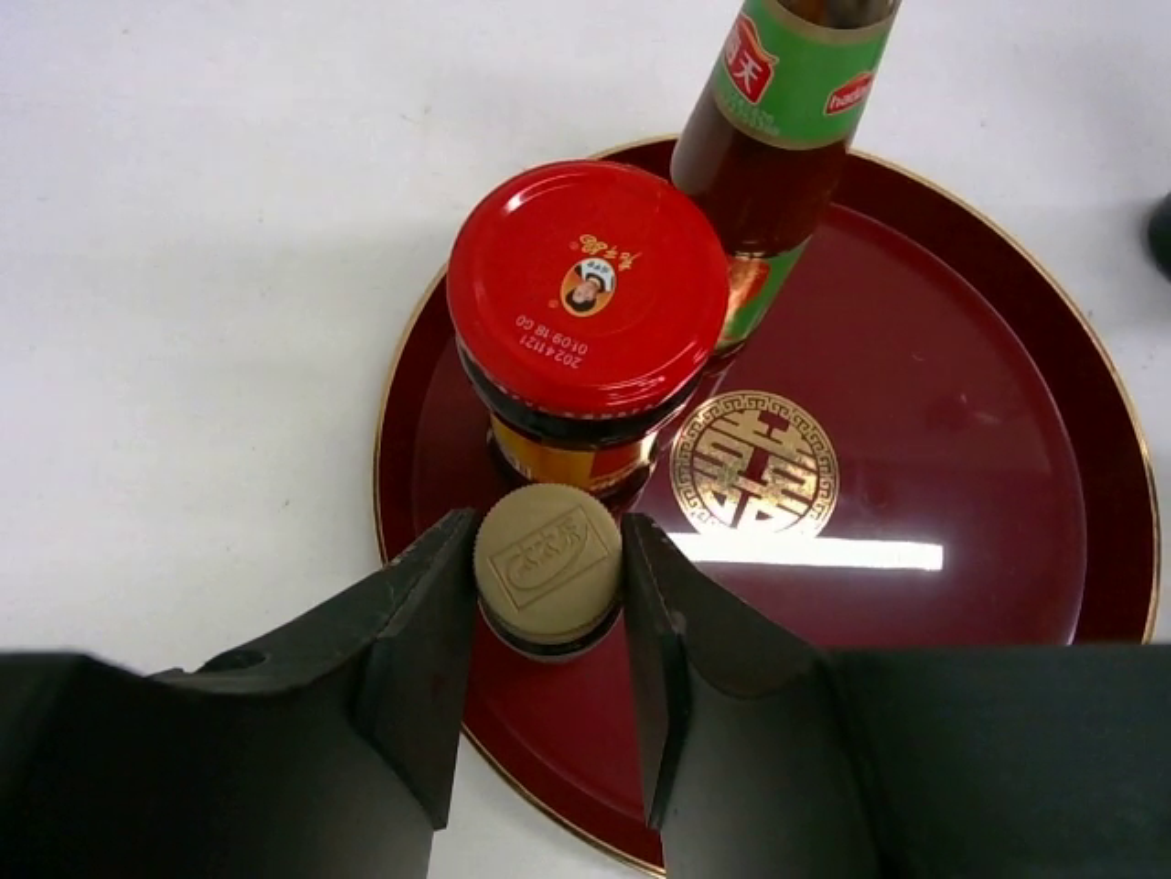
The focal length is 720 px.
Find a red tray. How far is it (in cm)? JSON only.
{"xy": [928, 398], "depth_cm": 30.6}
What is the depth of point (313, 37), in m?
0.356
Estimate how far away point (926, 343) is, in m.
0.314
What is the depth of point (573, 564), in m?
0.128
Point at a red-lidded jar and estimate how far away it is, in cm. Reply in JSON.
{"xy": [588, 273], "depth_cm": 16.5}
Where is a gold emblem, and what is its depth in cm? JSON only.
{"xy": [754, 462], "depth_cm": 29.4}
